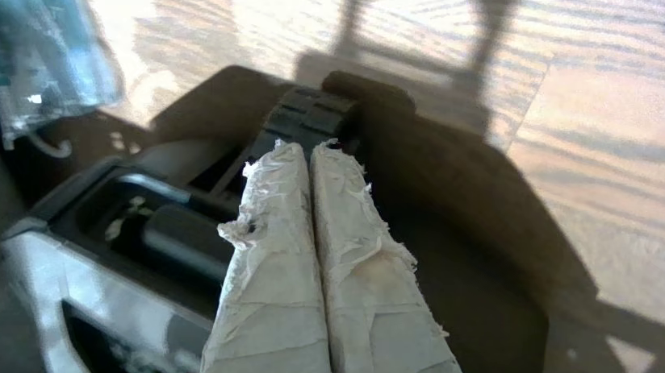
the spot at pixel (623, 64) distance from lens (cm) ... 36.9
range to the spot at pixel (299, 79) (cm) ... 48.7
depth to the spot at pixel (294, 107) (cm) ... 40.9
the spot at pixel (530, 234) distance from viewpoint (cm) ... 50.1
the spot at pixel (76, 263)/the spot at pixel (279, 68) farther from lens ... spot at pixel (279, 68)
viewer distance to the spot at pixel (105, 86) (cm) ... 60.0
Distance (the spot at pixel (294, 107), the spot at pixel (105, 86)) (cm) ... 31.4
